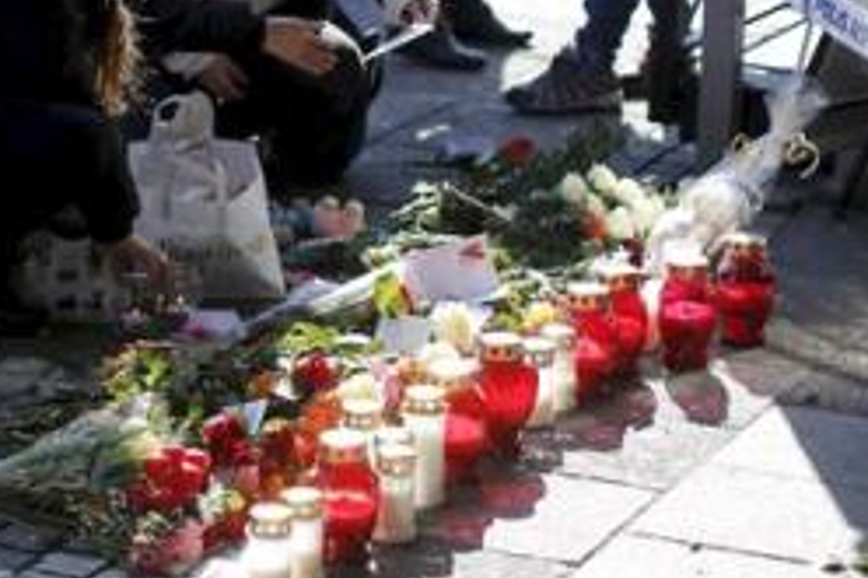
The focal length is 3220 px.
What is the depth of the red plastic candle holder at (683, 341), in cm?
576.2
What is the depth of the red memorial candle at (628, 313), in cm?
573.8
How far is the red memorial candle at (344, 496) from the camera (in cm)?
483.6
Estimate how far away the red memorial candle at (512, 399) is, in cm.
528.1
